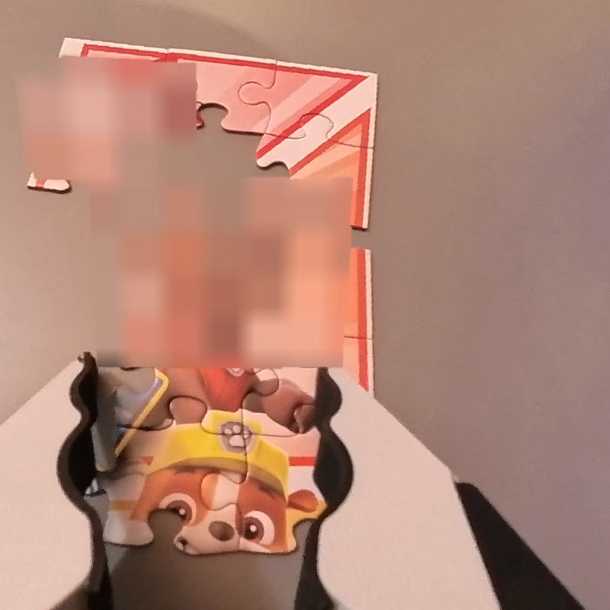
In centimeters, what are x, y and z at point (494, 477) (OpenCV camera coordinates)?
(5.4, 5.3, 15.4)

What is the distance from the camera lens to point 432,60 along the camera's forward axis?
0.741 feet

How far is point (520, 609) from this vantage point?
68mm

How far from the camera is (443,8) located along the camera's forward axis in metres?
0.239

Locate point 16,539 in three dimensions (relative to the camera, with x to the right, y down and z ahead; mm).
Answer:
(-44, 36, 65)

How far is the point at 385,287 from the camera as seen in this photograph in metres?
0.178

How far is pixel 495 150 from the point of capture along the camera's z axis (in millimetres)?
211

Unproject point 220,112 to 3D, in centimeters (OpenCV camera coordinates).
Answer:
(-3.3, -6.6, 19.9)

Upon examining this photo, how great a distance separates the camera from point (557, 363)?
6.92 inches

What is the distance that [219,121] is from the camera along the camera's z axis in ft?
0.647

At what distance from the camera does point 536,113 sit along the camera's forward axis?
221 mm

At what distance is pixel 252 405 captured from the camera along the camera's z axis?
15.1 cm
